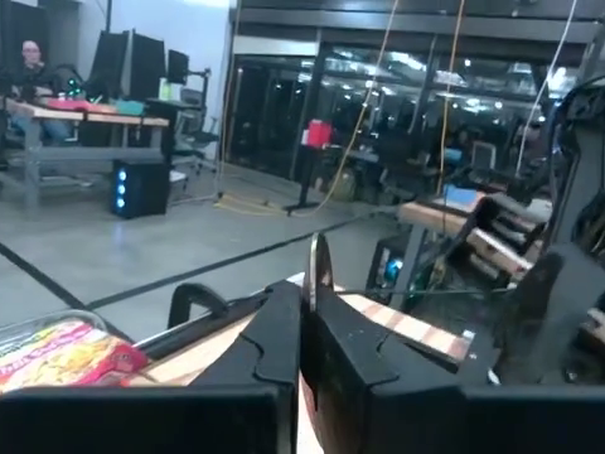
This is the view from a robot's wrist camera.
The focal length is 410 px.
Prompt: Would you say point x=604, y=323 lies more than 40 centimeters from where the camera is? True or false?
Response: false

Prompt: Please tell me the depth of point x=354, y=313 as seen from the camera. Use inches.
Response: ~3.4 inches

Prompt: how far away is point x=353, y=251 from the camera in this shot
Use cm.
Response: ~381.8 centimeters

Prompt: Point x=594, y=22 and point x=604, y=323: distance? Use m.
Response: ~4.885 meters

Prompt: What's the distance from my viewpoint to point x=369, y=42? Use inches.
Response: ~190.5 inches

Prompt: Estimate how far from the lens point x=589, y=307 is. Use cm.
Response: ~20.2 centimeters

